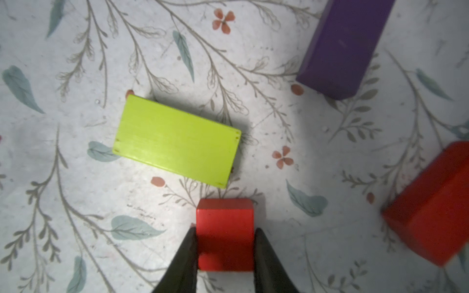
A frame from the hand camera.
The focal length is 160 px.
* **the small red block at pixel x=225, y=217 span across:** 1.2 inches
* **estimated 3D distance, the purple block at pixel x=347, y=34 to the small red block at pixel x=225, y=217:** 4.2 inches
